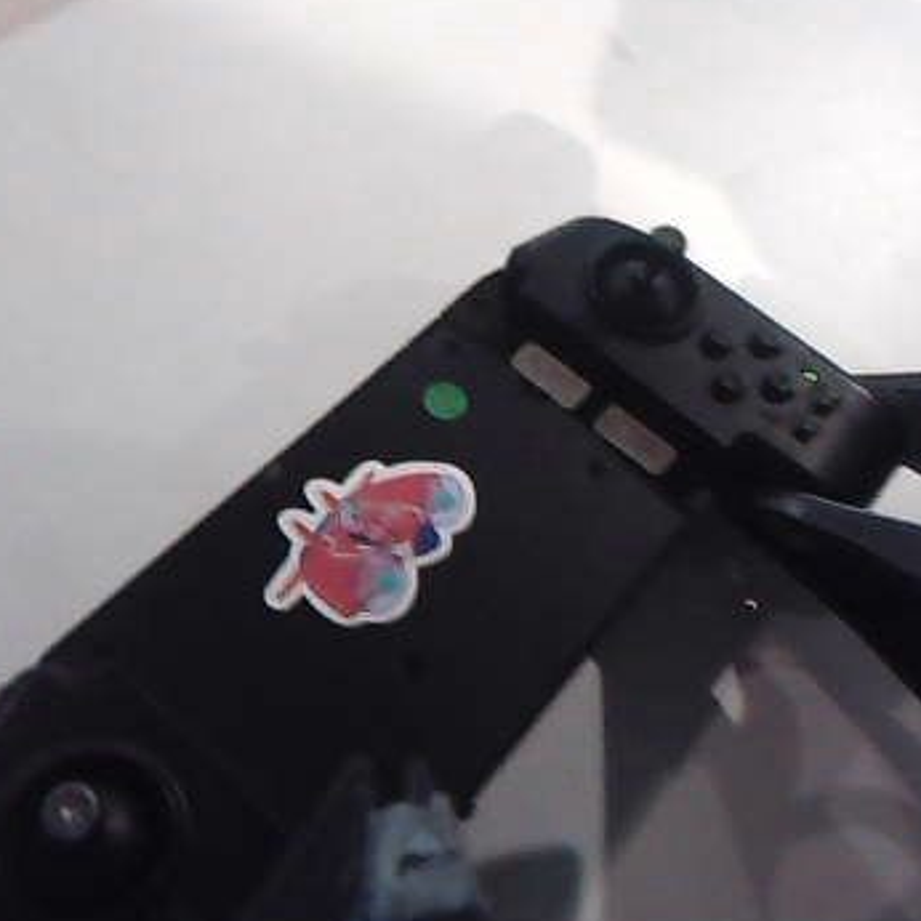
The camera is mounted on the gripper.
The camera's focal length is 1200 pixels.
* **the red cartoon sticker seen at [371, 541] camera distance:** 0.265 m
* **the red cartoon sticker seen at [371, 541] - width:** 0.038 m
